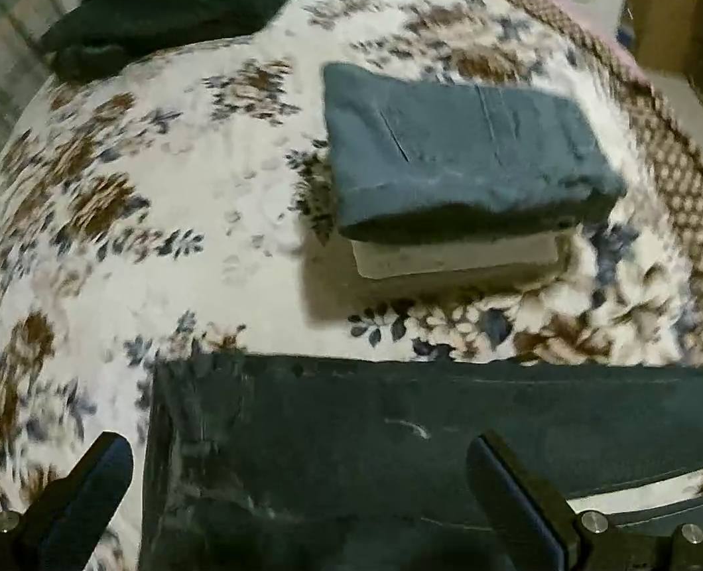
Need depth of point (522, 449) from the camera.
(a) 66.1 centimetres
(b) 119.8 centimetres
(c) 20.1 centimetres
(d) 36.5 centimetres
(d)
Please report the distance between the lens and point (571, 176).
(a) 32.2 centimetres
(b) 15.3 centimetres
(a)
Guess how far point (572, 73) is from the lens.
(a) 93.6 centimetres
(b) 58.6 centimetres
(b)
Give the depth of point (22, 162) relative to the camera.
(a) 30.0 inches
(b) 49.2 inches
(a)
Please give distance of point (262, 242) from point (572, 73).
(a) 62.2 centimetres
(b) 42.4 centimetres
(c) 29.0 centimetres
(a)
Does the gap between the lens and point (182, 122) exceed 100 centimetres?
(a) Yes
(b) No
(b)
